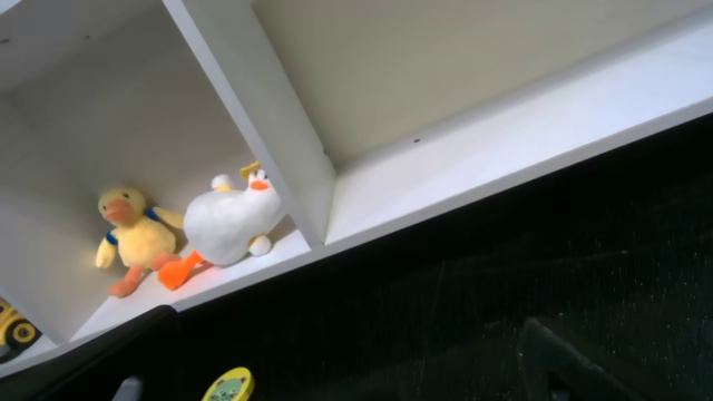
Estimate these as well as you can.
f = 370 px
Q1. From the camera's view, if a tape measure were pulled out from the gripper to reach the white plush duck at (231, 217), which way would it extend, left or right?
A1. left

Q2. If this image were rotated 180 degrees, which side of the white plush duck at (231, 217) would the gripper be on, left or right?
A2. left

